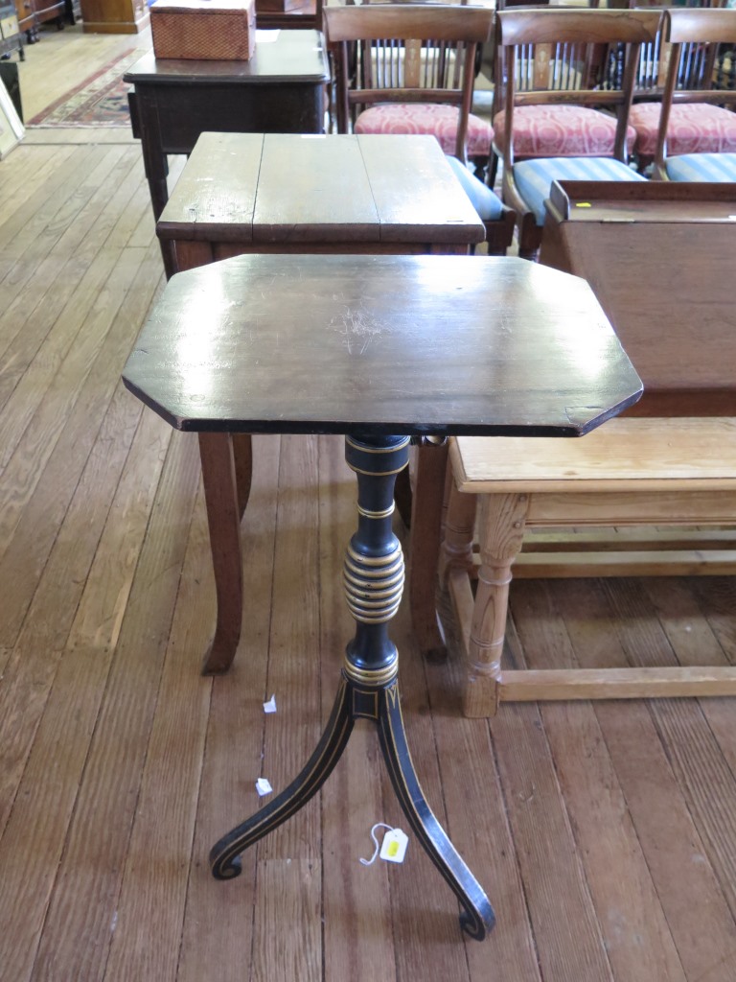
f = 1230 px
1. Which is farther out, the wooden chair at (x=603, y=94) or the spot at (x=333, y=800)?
The wooden chair at (x=603, y=94) is further away.
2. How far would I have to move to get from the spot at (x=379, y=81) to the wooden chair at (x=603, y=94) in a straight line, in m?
roughly 0.7 meters
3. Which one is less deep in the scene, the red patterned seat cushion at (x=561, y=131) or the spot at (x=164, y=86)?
The closer one is the spot at (x=164, y=86).
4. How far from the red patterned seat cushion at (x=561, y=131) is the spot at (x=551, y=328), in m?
Just about 2.2 meters.
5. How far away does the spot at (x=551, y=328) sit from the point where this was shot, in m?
1.6 meters, roughly.
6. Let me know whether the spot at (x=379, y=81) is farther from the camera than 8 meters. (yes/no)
No.
